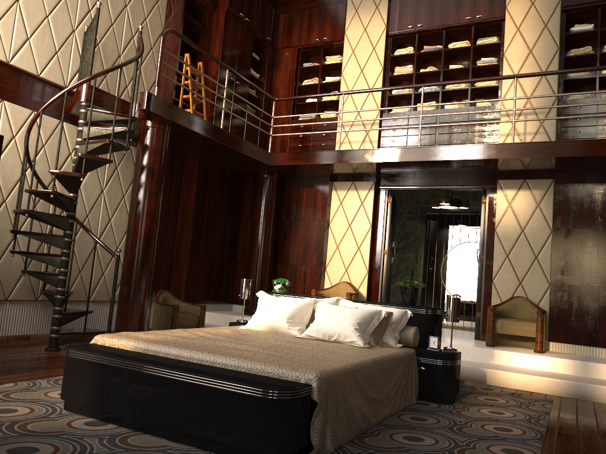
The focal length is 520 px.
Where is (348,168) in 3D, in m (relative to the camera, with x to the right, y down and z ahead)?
(0.56, -0.72, 6.46)

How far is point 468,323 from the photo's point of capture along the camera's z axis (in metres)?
7.85

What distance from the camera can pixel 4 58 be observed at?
4.64 m

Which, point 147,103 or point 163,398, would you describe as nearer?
point 163,398

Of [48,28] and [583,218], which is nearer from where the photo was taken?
[48,28]

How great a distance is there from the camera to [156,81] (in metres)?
4.91

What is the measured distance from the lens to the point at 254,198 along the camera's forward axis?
24.5ft

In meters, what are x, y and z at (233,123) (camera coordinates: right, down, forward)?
(-0.92, -1.38, 6.98)

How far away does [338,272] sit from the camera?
6.84m

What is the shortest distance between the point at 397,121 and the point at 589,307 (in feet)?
10.3

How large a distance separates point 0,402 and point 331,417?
1.77 metres

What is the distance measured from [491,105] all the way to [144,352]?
16.8ft

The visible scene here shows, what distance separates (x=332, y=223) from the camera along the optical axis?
22.9ft

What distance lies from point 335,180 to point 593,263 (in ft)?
10.5

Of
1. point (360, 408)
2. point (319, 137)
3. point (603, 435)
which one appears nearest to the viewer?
point (360, 408)

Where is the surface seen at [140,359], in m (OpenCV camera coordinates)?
(-0.80, 0.66, 2.59)

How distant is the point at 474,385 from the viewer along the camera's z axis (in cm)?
463

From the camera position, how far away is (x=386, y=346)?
3.65 m

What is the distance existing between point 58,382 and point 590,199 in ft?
17.2

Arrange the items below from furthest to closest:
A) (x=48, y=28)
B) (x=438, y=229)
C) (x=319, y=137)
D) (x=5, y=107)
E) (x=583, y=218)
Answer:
(x=438, y=229) > (x=319, y=137) > (x=583, y=218) > (x=48, y=28) > (x=5, y=107)

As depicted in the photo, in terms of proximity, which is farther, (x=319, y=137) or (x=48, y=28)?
(x=319, y=137)

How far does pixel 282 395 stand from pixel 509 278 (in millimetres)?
4413

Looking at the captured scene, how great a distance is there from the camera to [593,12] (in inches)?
238
